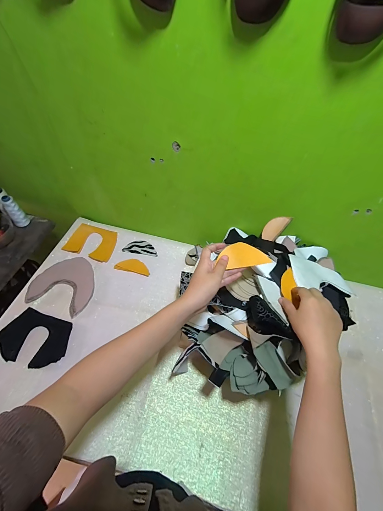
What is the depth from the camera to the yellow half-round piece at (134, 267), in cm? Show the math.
Edge pixels: (114, 266), (149, 274)
True size parallel to the image plane ≈ 11.7 cm
Apparent size = √((149 − 114)² + (274 − 266)²) = 36 px
Focal length ≈ 230 px
Distance = focal length × true size / apparent size = 230 × 11.7 / 36 = 74.8 cm
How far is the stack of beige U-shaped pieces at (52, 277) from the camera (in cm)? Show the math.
Edge pixels: (27, 288), (94, 288)
True size parallel to the image plane ≈ 19.8 cm
Apparent size = 94 − 27 = 67 px
Distance = focal length × true size / apparent size = 230 × 19.8 / 67 = 68.0 cm
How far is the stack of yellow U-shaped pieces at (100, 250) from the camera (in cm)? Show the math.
Edge pixels: (69, 237), (113, 252)
True size parallel to the image plane ≈ 15.5 cm
Apparent size = √((113 − 69)² + (252 − 237)²) = 46 px
Distance = focal length × true size / apparent size = 230 × 15.5 / 46 = 77.5 cm
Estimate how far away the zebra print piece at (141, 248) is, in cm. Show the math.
Edge pixels: (122, 248), (157, 254)
True size parallel to the image plane ≈ 12.1 cm
Apparent size = √((157 − 122)² + (254 − 248)²) = 36 px
Distance = focal length × true size / apparent size = 230 × 12.1 / 36 = 77.3 cm
